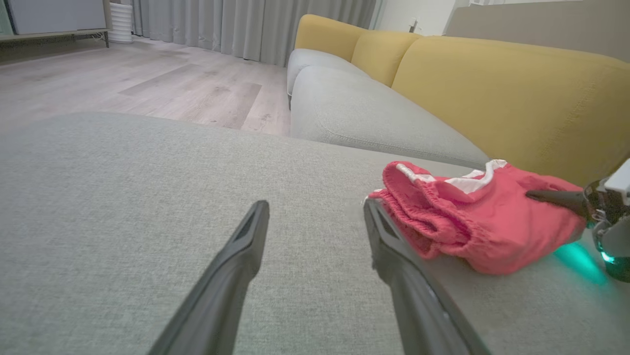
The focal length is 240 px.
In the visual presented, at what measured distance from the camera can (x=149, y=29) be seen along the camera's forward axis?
9.353ft

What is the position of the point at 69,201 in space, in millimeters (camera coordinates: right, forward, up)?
(-193, 181, -11)

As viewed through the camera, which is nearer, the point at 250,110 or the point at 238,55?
the point at 250,110

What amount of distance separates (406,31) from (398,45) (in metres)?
0.771

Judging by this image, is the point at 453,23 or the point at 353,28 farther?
the point at 353,28

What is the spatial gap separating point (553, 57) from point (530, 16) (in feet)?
1.961

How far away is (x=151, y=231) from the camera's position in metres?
0.173

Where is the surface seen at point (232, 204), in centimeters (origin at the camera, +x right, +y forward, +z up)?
(-7.3, 21.4, -1.4)

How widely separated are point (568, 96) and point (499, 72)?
249 mm

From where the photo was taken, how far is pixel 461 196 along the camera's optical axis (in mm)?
233

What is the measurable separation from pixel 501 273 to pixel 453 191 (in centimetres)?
8.3

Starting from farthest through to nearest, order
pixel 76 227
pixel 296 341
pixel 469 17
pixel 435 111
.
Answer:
pixel 469 17
pixel 435 111
pixel 76 227
pixel 296 341

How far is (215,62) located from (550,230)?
9.711ft

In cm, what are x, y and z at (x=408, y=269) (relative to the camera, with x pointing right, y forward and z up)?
(2.8, 7.1, -2.4)

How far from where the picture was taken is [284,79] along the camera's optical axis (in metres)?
2.535

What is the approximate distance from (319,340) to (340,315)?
2.1 centimetres

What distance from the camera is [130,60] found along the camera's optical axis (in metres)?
1.863

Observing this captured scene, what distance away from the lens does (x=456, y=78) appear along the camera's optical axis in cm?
96.5

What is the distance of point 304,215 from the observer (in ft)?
0.725

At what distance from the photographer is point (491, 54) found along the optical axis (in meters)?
0.829

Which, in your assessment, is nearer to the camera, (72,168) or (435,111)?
(72,168)

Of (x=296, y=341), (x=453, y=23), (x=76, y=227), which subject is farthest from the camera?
(x=453, y=23)

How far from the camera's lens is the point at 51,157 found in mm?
223
